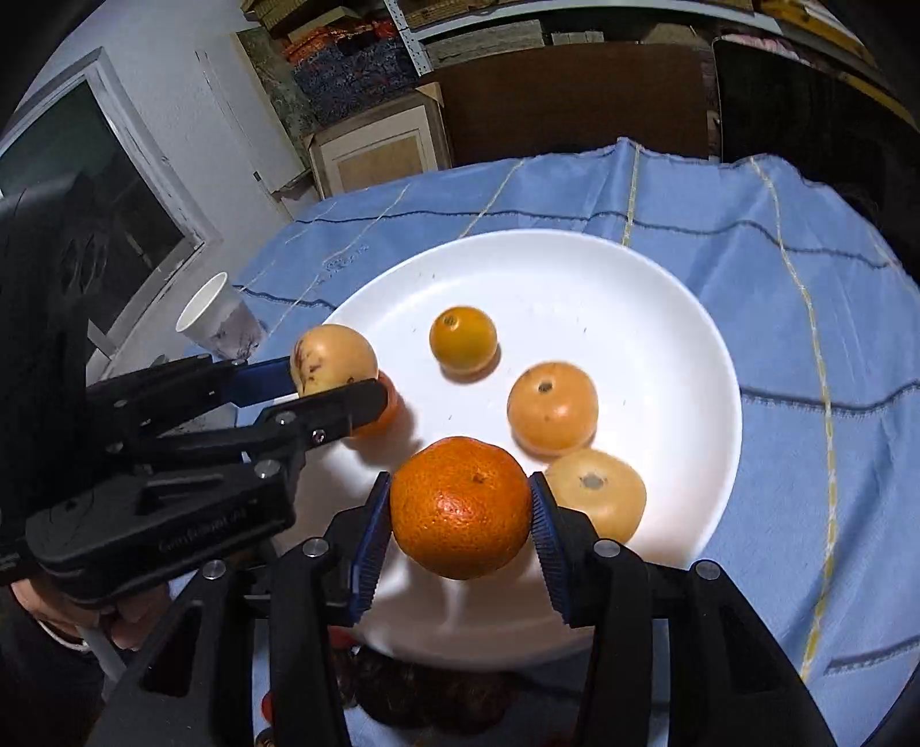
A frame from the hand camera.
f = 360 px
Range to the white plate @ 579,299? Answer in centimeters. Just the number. 20.9
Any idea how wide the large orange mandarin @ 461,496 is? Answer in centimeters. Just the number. 4.1
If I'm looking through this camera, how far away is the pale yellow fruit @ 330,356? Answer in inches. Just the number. 5.2
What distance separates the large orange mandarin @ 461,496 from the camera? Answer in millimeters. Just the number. 93
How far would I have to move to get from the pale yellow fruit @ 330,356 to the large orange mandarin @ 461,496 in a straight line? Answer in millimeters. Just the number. 77
